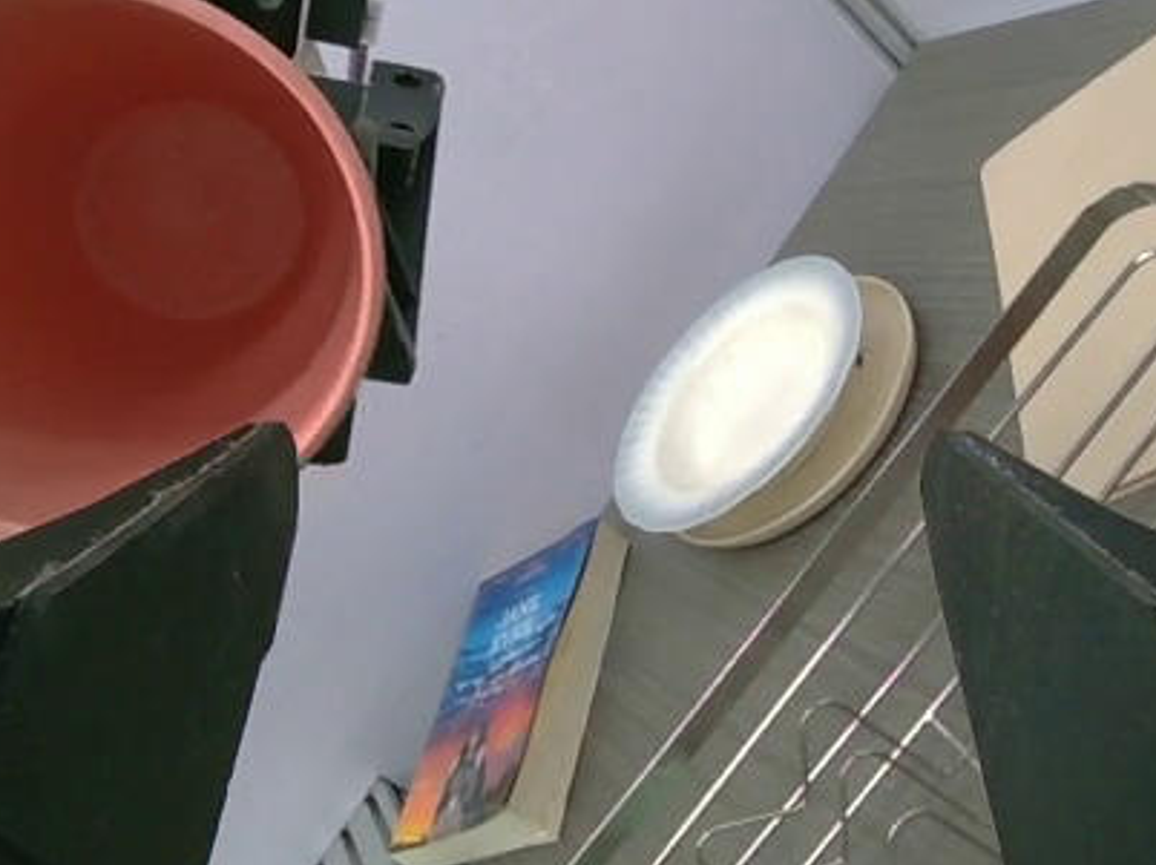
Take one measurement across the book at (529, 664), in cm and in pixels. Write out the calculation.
Real span ≈ 21.6 cm
Opposite edges: (468, 859), (572, 531)
Span in pixels = sqrt((572 - 468)^2 + (859 - 531)^2) = 344 px
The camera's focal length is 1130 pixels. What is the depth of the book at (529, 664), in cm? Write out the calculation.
Depth = focal length * real span / span in pixels = 1130 * 21.6 / 344 = 71.0 cm
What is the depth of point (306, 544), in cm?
79.6
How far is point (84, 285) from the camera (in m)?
0.202
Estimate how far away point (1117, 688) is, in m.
0.091
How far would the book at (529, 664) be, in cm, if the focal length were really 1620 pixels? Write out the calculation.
Depth = focal length * real span / span in pixels = 1620 * 21.6 / 344 = 101.7 cm
